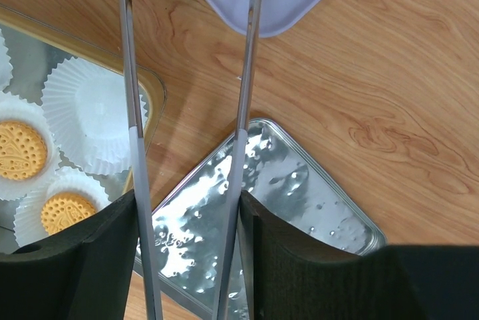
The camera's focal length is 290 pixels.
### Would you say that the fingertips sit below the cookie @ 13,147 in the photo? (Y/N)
Y.

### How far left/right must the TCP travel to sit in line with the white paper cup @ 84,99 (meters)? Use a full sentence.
The horizontal offset in the image from the tool tip to the white paper cup @ 84,99 is 0.08 meters to the left.

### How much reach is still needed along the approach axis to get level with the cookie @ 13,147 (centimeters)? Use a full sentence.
Ignoring sideways offset, the cookie @ 13,147 is ahead of the fingertips along the gripper's pointing direction by 7 centimeters.

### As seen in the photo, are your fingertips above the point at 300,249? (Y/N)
Y.

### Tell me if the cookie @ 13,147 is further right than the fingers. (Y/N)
N

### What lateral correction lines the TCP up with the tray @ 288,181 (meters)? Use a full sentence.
To be in line with the tray @ 288,181, the fingertips should slide 0.08 meters to the right.

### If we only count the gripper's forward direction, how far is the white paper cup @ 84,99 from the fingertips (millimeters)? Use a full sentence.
The forward offset of the white paper cup @ 84,99 from the gripper's fingertips along the tool axis is 87 millimeters.

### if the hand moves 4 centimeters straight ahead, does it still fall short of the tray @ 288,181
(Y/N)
Y

